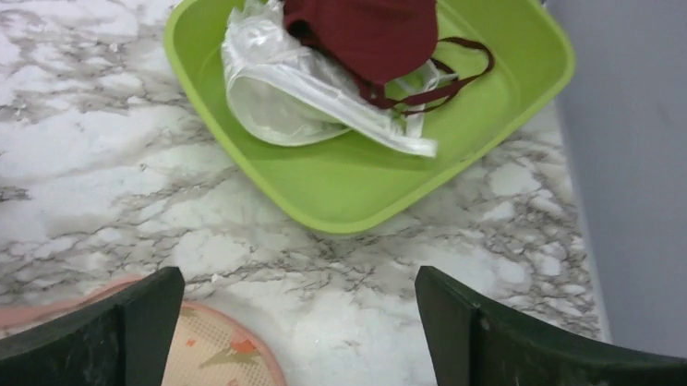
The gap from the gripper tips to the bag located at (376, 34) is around 34.1 centimeters.
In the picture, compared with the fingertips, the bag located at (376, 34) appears higher.
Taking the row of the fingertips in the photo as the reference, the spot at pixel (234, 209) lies above it.
